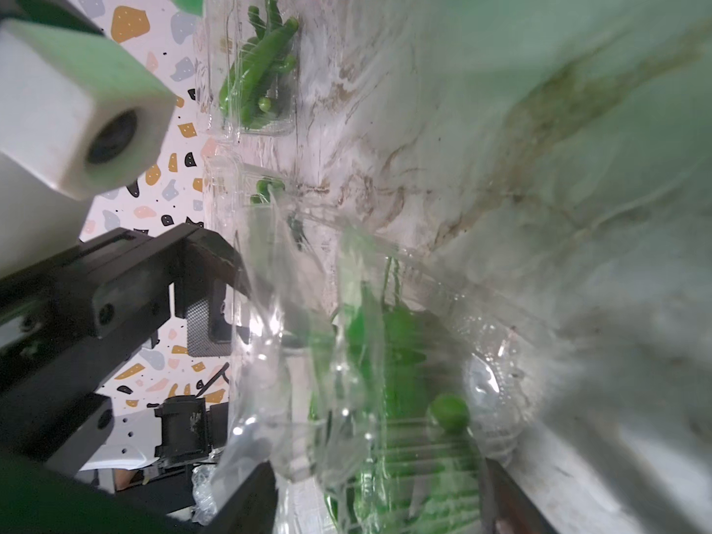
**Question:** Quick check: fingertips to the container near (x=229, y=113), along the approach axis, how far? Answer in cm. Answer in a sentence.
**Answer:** The forward offset of the container near (x=229, y=113) from the gripper's fingertips along the approach axis is 31.4 cm.

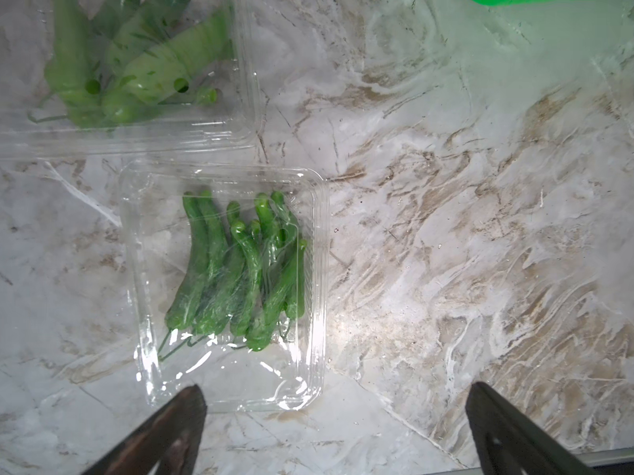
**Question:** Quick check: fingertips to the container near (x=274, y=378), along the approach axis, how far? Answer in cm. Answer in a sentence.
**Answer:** The forward offset of the container near (x=274, y=378) from the gripper's fingertips along the approach axis is 12.2 cm.

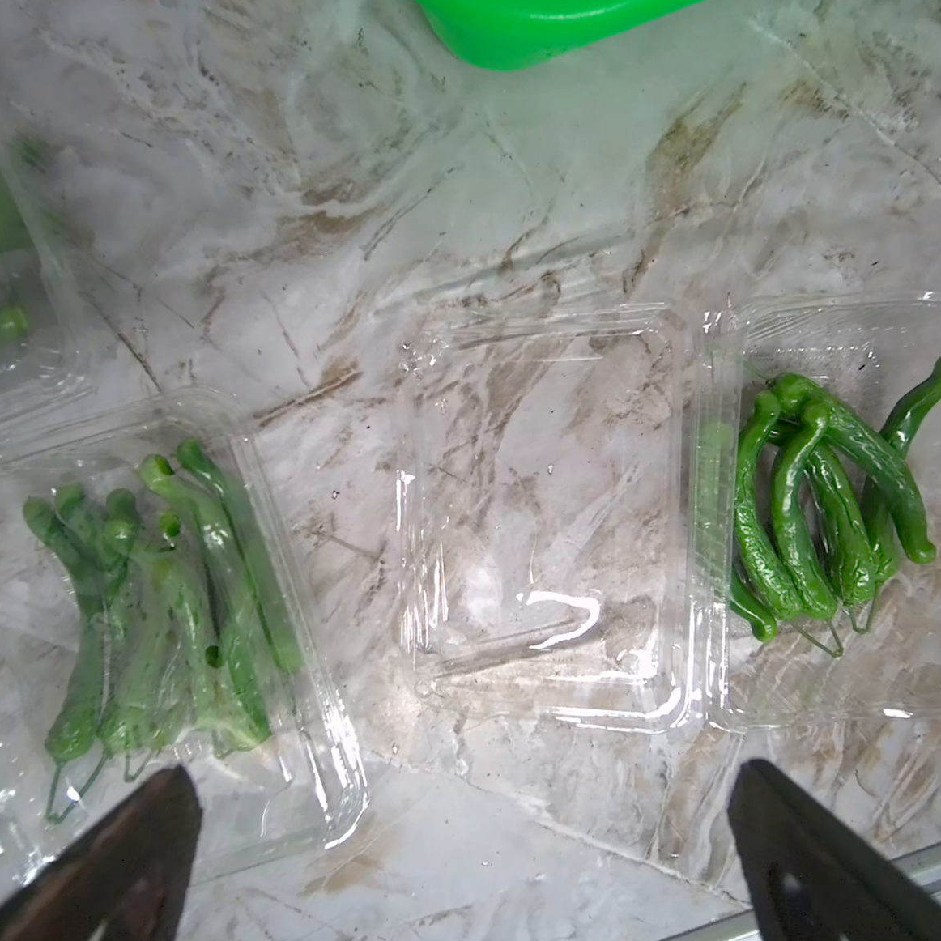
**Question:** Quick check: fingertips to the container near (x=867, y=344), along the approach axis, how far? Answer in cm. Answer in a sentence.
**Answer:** The forward offset of the container near (x=867, y=344) from the gripper's fingertips along the approach axis is 20.6 cm.

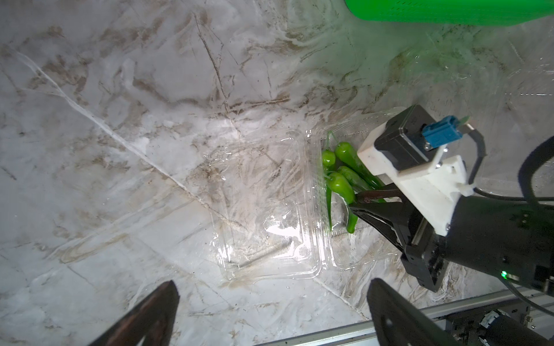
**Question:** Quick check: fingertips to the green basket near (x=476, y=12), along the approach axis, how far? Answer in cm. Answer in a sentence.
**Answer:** The forward offset of the green basket near (x=476, y=12) from the gripper's fingertips along the approach axis is 23.1 cm.

